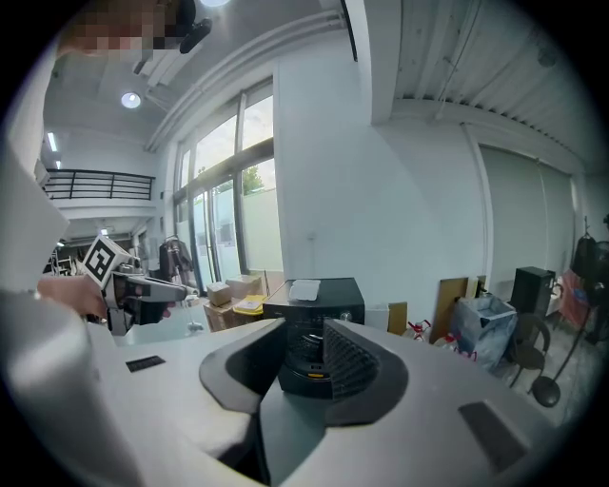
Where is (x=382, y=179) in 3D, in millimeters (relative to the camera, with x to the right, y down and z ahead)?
(789, -656, 1276)

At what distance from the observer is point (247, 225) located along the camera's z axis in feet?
7.547

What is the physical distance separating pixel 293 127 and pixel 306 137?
265 mm

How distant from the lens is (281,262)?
2108 mm

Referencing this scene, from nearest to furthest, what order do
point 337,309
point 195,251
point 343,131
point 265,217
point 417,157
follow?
point 337,309 < point 417,157 < point 343,131 < point 265,217 < point 195,251

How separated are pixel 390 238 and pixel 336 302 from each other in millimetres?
945

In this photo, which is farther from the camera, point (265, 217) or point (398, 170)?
point (265, 217)

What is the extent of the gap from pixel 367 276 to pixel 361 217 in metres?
0.606

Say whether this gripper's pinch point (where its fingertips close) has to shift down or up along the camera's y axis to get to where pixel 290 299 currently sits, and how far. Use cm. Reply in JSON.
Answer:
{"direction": "down", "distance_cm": 28.4}

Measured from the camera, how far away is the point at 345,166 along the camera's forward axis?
138.6 cm

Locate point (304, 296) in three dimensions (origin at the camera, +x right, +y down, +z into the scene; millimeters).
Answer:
(5, 305, 824)

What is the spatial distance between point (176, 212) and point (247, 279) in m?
3.238

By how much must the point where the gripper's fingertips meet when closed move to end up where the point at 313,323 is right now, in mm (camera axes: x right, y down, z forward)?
(64, 387, 638)

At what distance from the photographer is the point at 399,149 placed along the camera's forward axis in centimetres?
117.8

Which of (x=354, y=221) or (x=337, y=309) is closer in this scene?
(x=337, y=309)

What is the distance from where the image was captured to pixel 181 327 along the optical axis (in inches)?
65.87

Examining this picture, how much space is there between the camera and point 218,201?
8.384 feet

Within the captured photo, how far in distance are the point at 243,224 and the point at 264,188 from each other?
2.256 ft

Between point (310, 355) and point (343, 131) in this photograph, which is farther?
point (343, 131)

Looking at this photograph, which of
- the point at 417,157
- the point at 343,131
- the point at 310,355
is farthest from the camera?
the point at 343,131

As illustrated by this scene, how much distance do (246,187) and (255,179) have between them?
0.216m

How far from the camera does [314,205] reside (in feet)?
5.053

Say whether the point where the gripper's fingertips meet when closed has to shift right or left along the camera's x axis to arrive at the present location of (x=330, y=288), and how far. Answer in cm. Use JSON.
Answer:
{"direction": "right", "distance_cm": 19.8}

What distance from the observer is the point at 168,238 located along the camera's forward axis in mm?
2686

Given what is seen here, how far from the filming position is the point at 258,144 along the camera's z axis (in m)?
2.035

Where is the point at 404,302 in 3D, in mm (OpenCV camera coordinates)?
(1049, 603, 1257)

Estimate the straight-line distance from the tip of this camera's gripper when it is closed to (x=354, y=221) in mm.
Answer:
1432
